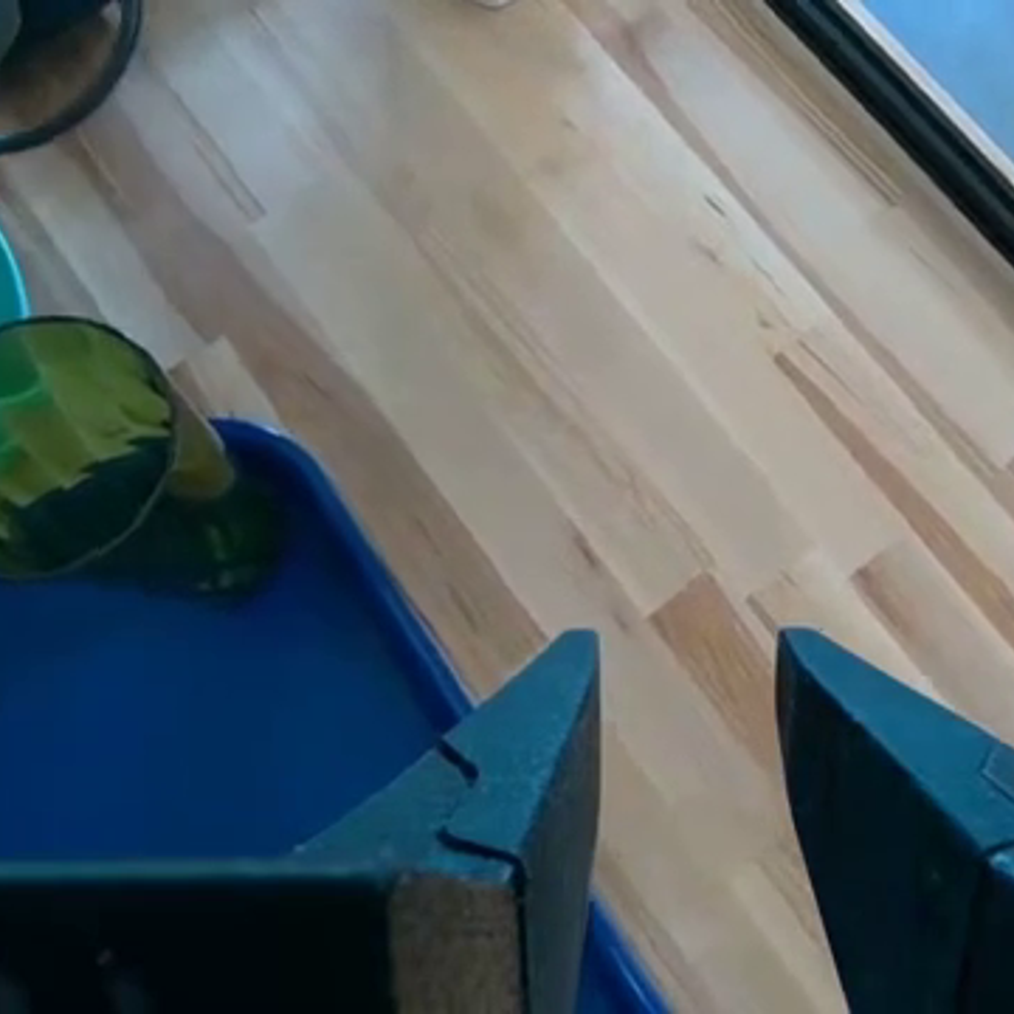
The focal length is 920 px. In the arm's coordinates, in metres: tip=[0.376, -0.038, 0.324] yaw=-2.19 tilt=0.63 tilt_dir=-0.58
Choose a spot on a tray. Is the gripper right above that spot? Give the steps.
Tray: at (4, 719)
Where the gripper would land: (649, 741)
Gap right in the image ≈ -0.304 m
Gap up in the image ≈ 0.007 m
Image right, in the arm's axes = (cos(yaw), sin(yaw)) = (cos(-2.19), sin(-2.19)) = (-0.580, -0.814)
Image up, in the arm's axes = (-sin(yaw), cos(yaw)) = (0.814, -0.580)
Move = gap right · image right + gap up · image up = -0.304 · (-0.580, -0.814) + 0.007 · (0.814, -0.580) = (0.182, 0.243) m
Goal = tip + move = (0.376, -0.038) + (0.182, 0.243) = (0.558, 0.205) m
Distance to move = √(0.182² + 0.243²) = 0.304 m
Lined up (within 0.02 m)? 0.304 ≥ 0.02, so no
